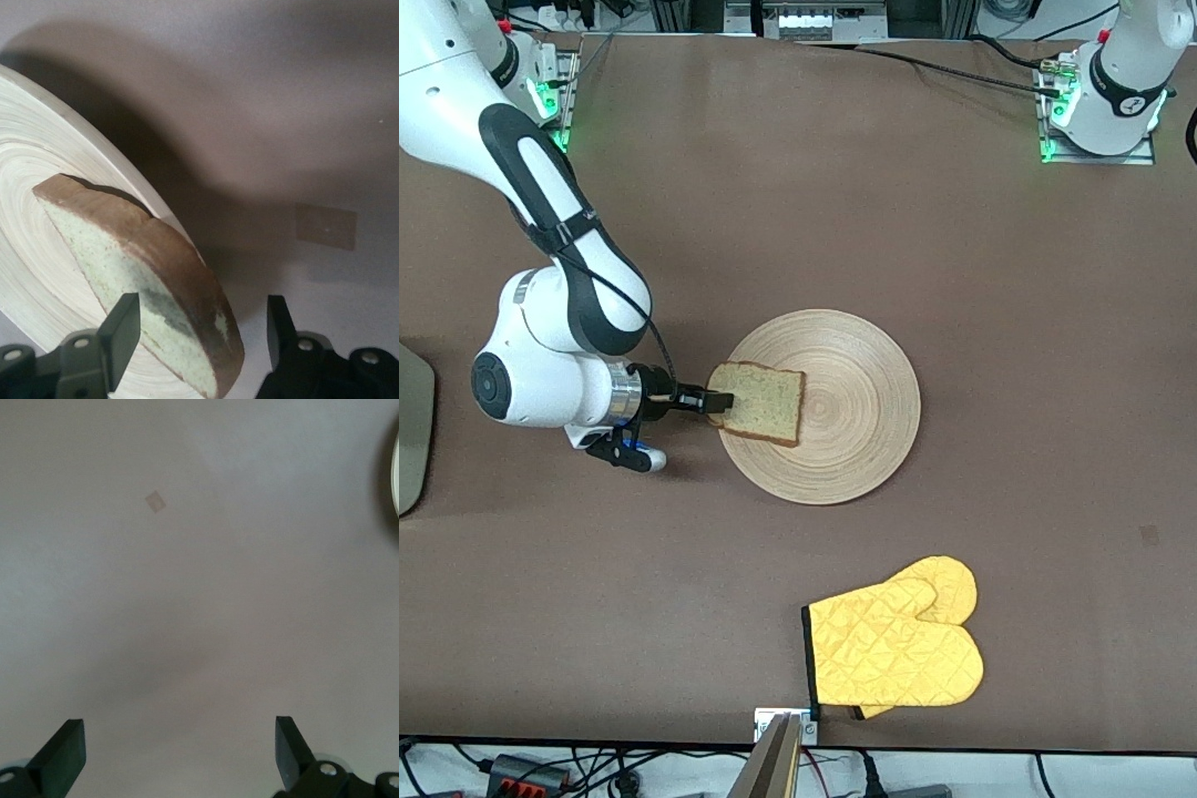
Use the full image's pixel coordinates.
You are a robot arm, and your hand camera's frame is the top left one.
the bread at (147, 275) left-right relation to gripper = left
